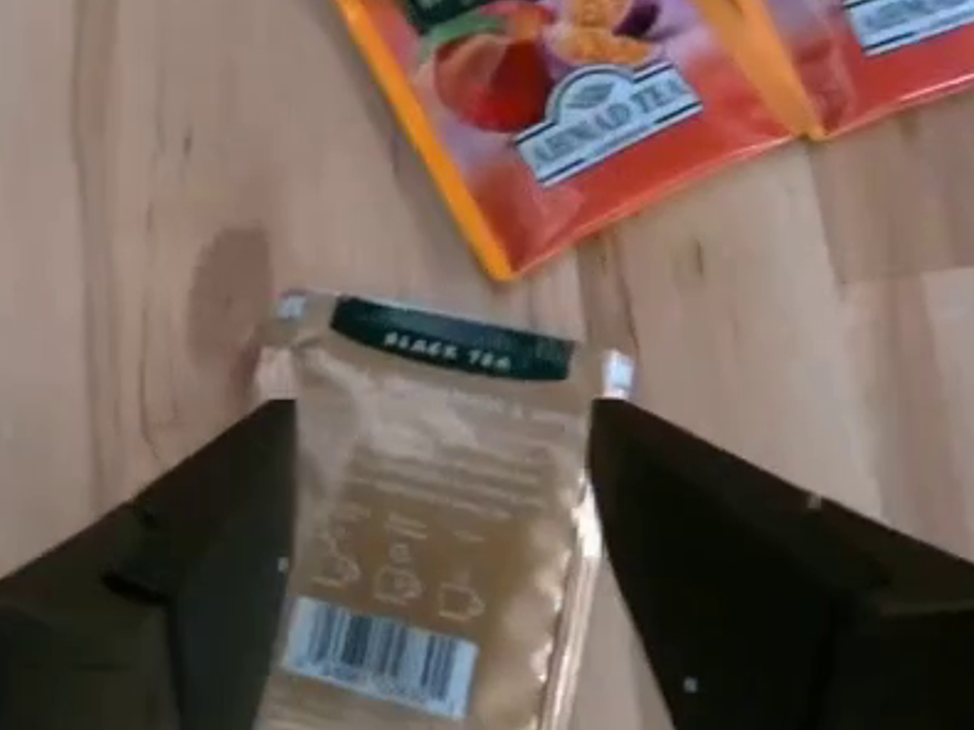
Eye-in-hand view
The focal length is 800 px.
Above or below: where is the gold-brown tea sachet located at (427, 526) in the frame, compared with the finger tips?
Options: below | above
below
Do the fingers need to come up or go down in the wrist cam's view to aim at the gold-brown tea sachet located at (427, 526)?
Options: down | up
down
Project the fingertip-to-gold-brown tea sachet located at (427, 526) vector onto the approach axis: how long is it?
21 mm
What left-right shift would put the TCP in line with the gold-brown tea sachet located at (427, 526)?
left by 3 mm
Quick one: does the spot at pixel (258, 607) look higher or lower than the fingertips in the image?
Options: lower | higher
lower
